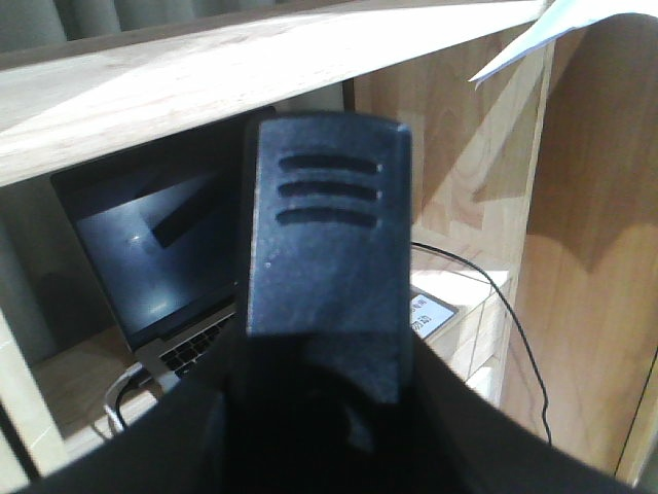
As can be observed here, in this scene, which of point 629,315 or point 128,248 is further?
point 629,315

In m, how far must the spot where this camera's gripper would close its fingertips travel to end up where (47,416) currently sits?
0.25

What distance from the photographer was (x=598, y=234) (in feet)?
2.42

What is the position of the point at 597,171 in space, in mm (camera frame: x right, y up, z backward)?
(389, 70, -706)

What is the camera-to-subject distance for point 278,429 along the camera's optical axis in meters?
0.07

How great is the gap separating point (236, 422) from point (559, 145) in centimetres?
76.1

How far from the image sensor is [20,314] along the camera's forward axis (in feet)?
2.01

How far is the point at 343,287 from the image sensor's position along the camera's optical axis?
3.35 inches

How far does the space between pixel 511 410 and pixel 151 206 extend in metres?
0.80

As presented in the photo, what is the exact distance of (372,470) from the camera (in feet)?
0.21

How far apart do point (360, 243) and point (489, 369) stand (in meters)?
0.75

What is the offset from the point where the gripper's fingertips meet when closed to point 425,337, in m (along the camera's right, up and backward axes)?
(0.126, -0.101, -0.465)

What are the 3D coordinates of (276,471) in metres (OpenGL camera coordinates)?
(-0.005, -0.030, -0.062)

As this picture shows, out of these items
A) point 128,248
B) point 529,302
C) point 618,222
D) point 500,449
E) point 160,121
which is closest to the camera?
point 500,449

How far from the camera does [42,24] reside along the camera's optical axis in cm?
54.3

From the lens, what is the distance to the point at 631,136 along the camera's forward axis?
0.66 meters

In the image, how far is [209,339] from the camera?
59.1 centimetres

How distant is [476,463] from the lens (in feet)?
0.21

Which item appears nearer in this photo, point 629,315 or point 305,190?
point 305,190

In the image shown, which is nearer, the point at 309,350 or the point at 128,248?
the point at 309,350

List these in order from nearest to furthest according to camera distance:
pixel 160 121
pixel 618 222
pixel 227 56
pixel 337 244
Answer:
1. pixel 337 244
2. pixel 160 121
3. pixel 227 56
4. pixel 618 222

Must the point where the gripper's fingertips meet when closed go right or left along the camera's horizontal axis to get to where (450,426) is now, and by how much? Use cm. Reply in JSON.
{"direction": "right", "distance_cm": 1.9}

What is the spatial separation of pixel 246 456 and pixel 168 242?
55.2 cm

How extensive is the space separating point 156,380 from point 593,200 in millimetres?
624

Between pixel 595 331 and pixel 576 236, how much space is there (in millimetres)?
164

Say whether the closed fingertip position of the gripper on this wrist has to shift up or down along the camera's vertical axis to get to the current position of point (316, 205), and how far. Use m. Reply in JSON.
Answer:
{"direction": "up", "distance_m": 0.033}

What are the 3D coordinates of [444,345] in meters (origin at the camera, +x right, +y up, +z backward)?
(0.159, -0.150, -0.625)
